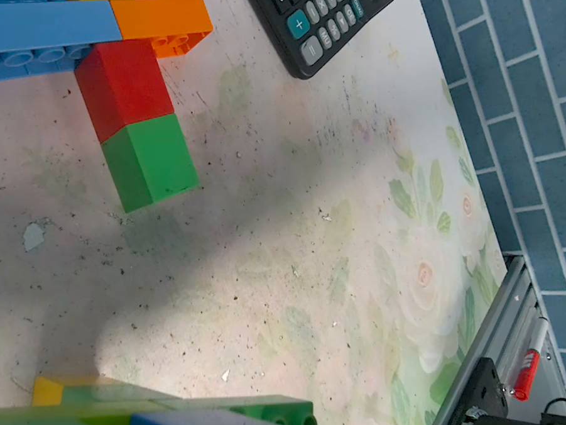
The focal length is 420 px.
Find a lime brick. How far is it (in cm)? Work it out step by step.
Position in the image: (154, 173)
Endpoints: (111, 174), (187, 148)
Size in the image = √((187 − 111)² + (174 − 148)²) = 80 px
Real size ≈ 4.3 cm
Distance = focal length × real size ÷ size in the image = 420 × 4.3 ÷ 80 = 22.6 cm
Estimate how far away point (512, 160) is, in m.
0.575
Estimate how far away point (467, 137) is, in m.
0.600
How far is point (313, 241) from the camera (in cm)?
32.7
